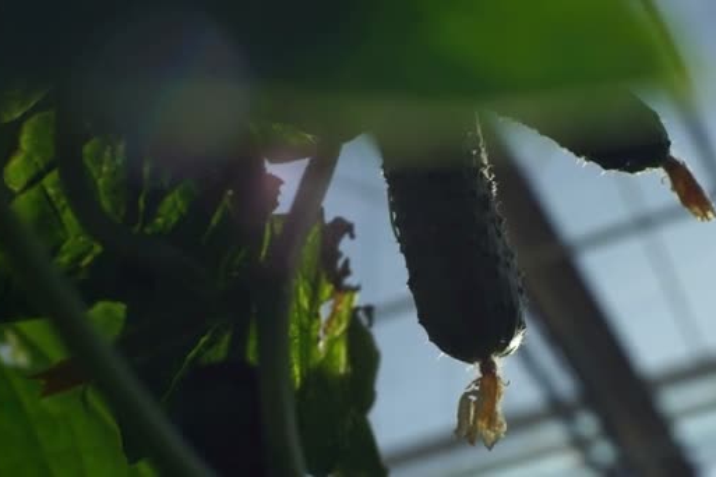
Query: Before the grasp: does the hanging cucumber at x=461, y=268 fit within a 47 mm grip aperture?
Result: Yep.
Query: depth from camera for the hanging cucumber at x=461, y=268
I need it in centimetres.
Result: 63.4
